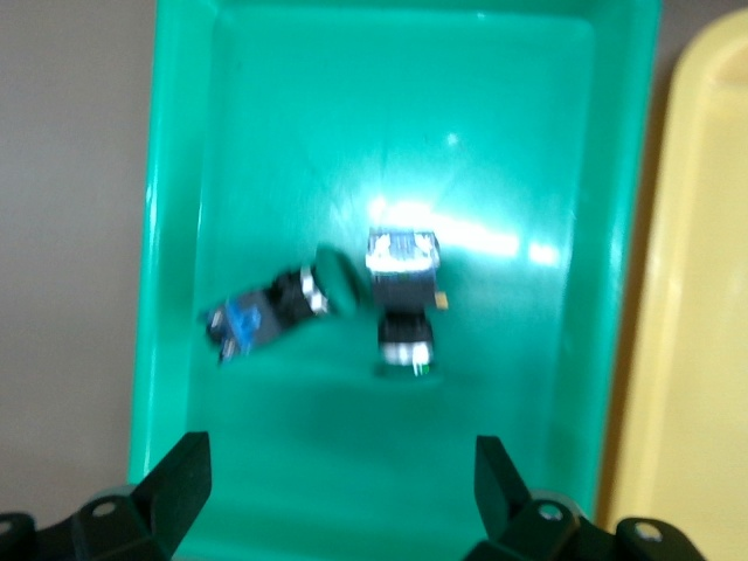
The green tray at (312,123) is located 7.0 inches from the end effector's fingertips.
Aligning the claw with the yellow tray at (681,472) in the gripper frame takes 7.0 inches to the right and 2.1 inches down.
